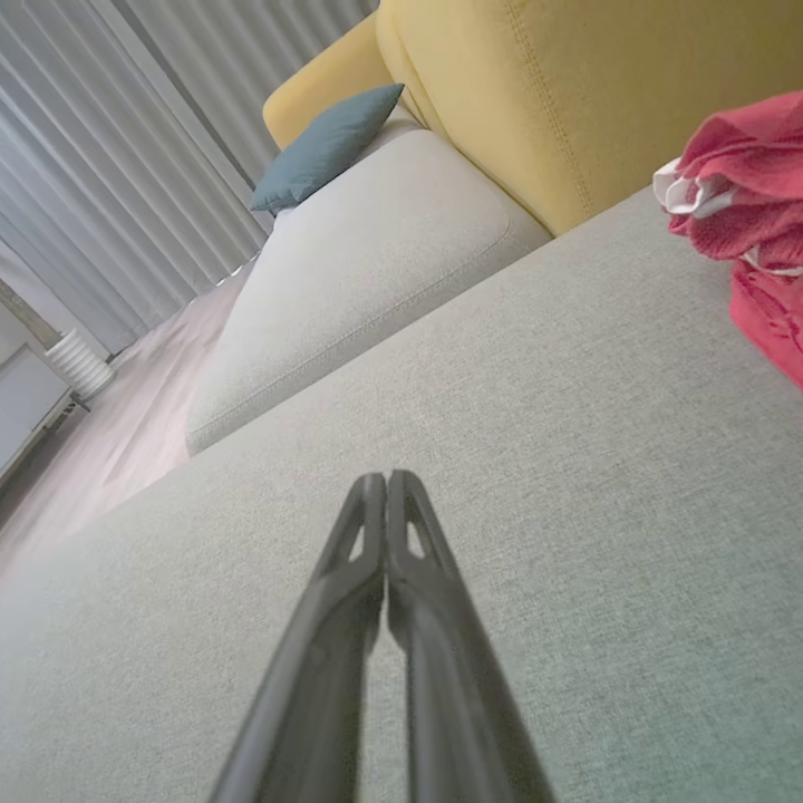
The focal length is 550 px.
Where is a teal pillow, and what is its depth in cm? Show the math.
Position in the image: (342, 129)
Opposite edges: (266, 210), (387, 86)
Size in the image = √((387 − 266)² + (210 − 86)²) = 173 px
Real size ≈ 52.5 cm
Distance from the camera = focal length × real size ÷ size in the image = 550 × 52.5 ÷ 173 = 166.9 cm
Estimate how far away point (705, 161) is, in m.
0.199
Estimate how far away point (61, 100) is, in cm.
322.1
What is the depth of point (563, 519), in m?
0.229
